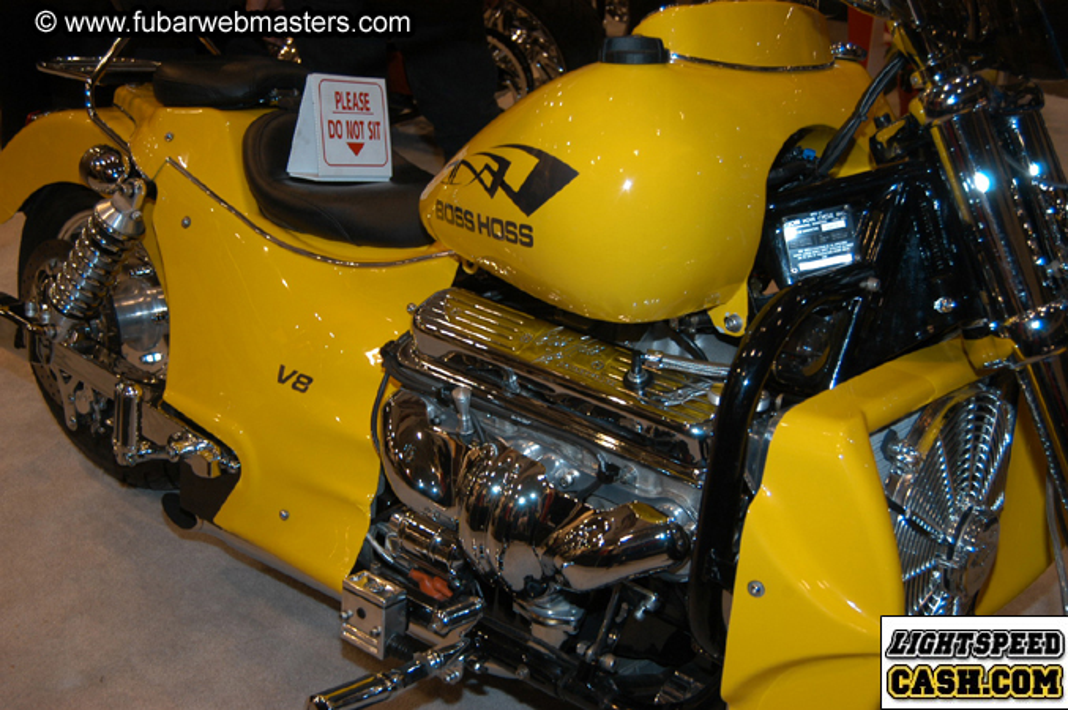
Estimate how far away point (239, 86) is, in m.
2.24
